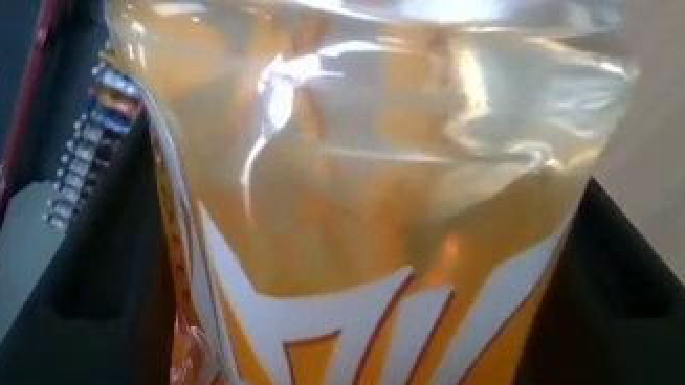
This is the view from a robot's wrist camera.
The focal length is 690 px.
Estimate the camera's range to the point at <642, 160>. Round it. Roughly 29 cm.
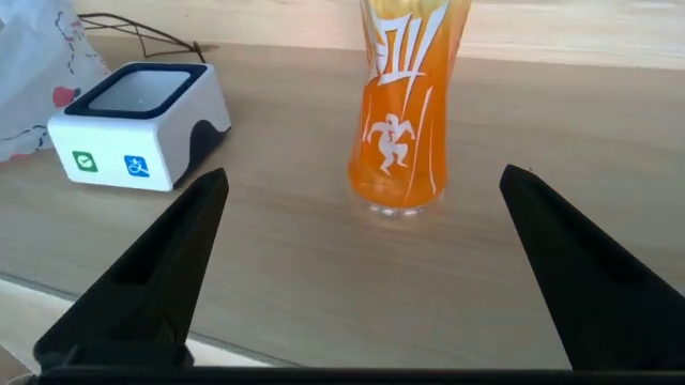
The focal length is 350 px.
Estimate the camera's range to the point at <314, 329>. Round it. Roughly 19 cm.
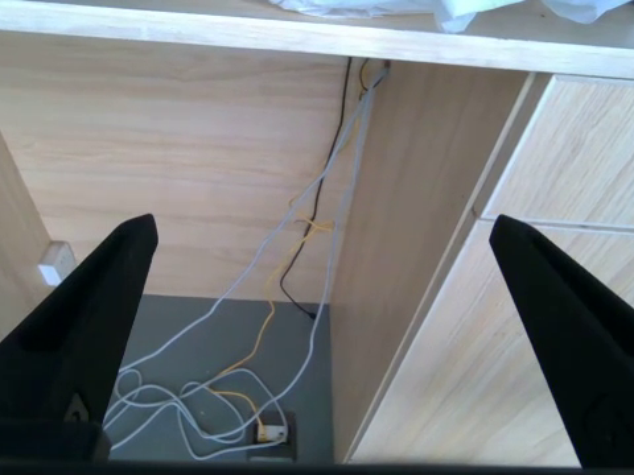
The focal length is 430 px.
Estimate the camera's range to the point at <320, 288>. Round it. Roughly 120 cm.
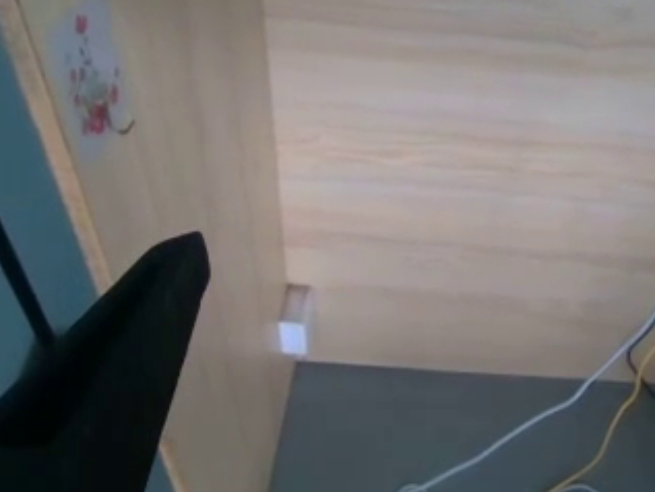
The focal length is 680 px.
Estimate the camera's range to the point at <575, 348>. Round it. Roughly 116 cm.
